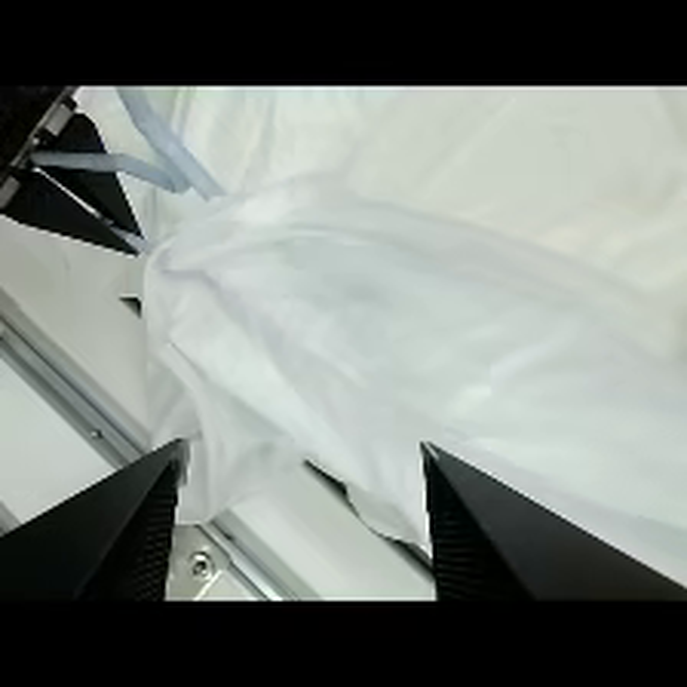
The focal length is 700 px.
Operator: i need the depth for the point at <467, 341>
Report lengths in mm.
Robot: about 444 millimetres
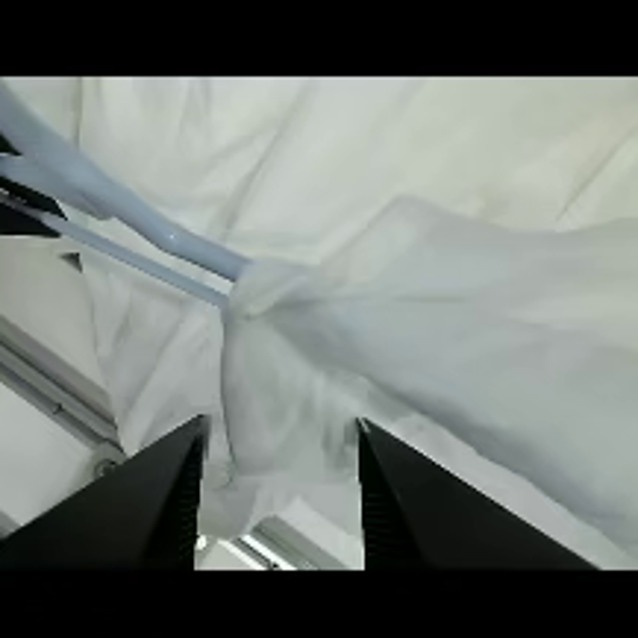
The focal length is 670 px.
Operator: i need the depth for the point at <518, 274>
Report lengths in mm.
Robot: about 358 millimetres
